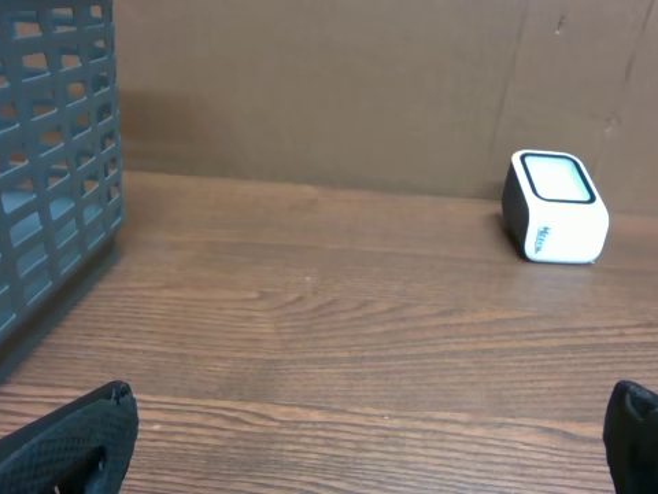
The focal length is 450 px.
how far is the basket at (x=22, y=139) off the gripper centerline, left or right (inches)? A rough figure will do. 8in left
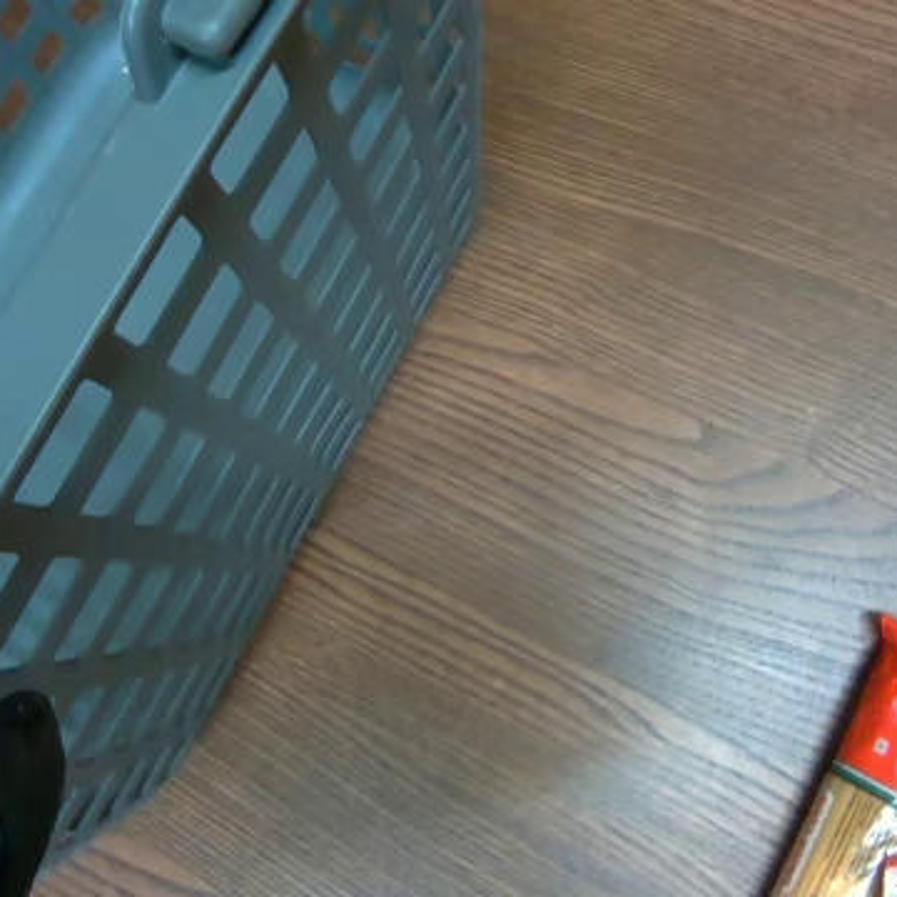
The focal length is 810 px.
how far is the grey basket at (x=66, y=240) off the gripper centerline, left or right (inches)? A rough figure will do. 2in left
